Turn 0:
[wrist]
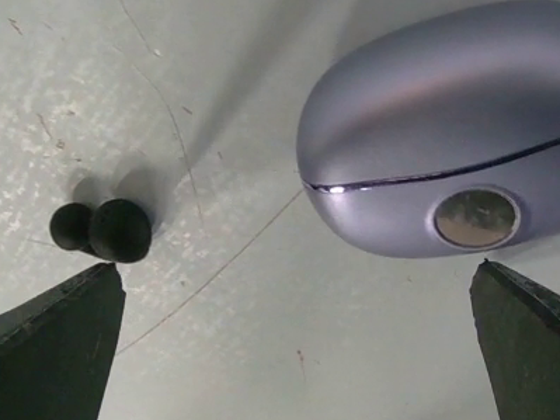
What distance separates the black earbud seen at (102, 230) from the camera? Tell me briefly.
6 inches.
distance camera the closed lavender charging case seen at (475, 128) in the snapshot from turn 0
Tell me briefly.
That's 4 inches.
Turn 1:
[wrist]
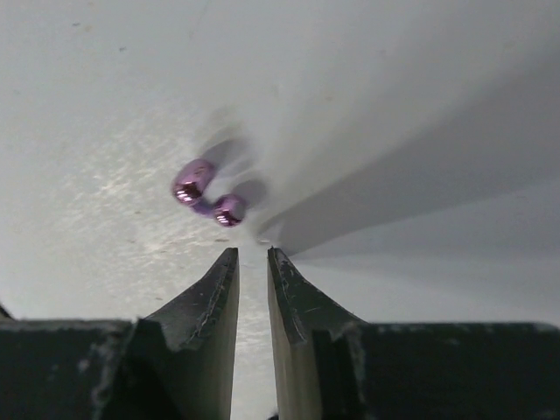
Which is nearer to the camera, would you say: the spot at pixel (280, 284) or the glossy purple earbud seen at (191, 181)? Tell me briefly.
Should be the spot at pixel (280, 284).
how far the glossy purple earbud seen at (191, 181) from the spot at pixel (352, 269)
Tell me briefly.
Approximately 3 inches.
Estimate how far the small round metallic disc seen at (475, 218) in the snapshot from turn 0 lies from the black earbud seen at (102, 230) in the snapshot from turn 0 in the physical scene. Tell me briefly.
~4 inches
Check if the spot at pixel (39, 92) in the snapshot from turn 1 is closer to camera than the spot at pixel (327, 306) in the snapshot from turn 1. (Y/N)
N.
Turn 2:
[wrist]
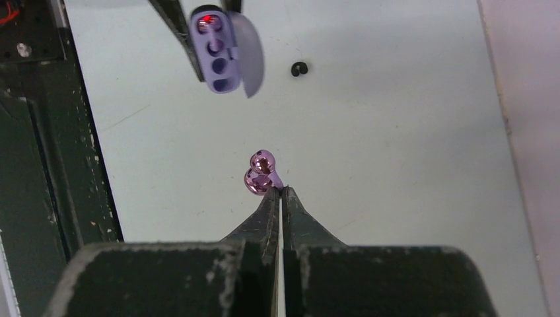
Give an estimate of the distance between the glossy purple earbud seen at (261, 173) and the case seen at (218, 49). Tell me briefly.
approx 4 inches
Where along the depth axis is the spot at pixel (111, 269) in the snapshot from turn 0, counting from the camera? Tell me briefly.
About 6 inches.
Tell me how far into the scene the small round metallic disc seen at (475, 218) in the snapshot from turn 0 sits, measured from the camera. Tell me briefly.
It's roughly 4 inches from the lens.
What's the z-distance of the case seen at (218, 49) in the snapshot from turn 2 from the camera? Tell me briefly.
8 inches or so.
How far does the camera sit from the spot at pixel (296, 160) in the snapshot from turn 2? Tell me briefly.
Roughly 17 inches.
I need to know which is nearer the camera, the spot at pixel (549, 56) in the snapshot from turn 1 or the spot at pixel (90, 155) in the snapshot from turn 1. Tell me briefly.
The spot at pixel (549, 56) in the snapshot from turn 1.
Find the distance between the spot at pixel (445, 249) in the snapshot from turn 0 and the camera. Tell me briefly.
Maybe 5 inches.
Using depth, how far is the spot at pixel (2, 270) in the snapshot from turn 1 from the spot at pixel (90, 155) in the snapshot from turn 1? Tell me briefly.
Just about 6 inches.
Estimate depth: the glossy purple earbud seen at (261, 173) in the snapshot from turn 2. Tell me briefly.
6 inches.
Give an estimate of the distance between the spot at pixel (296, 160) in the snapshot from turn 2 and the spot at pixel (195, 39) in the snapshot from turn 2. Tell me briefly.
The distance is about 11 inches.
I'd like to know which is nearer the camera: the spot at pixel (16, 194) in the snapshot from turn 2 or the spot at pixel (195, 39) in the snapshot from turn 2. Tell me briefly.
The spot at pixel (195, 39) in the snapshot from turn 2 is closer to the camera.
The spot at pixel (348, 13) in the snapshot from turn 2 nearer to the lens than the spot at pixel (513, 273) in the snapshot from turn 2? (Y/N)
Y.
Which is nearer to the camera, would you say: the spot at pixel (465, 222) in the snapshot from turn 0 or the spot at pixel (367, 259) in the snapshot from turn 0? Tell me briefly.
It's the spot at pixel (465, 222) in the snapshot from turn 0.
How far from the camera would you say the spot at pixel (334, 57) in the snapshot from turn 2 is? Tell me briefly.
18 inches or so.
